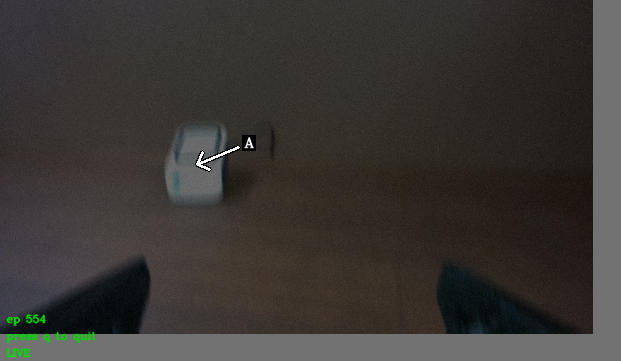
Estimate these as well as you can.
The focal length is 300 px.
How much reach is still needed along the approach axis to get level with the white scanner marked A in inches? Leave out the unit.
14.0
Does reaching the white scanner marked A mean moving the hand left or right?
left
